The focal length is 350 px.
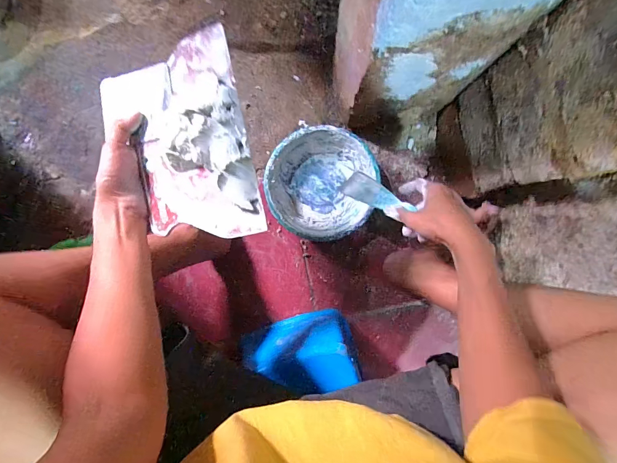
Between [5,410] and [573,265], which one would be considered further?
[573,265]

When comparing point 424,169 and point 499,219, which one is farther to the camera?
point 424,169

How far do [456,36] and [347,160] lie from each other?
0.312 meters

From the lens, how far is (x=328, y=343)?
1.762 ft

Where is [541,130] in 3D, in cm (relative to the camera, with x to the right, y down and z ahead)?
(28.0, -12.2, 41.7)

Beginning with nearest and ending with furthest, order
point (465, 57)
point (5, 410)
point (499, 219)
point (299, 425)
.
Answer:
point (299, 425) → point (5, 410) → point (465, 57) → point (499, 219)

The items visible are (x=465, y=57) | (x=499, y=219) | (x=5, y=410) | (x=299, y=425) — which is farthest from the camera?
(x=499, y=219)

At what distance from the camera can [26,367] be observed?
39.7 cm

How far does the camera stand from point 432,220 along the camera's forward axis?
40.4cm

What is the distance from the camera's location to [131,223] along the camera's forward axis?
385 millimetres

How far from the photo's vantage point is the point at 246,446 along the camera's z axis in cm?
27.8

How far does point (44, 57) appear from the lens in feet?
2.290

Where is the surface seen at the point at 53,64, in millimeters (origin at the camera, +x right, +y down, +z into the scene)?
(-512, -334, 695)

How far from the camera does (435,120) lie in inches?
26.53

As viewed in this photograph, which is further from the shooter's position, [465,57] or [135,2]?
[135,2]

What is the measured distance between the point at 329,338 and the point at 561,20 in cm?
48.9

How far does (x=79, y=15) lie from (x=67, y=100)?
0.191 m

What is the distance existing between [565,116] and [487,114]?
14.2cm

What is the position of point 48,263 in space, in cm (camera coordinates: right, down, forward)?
(-31.2, 3.9, 41.5)

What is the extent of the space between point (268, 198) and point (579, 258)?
0.468 m

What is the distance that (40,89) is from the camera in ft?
2.275

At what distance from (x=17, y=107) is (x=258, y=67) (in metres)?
0.488

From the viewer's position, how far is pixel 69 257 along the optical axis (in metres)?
0.437
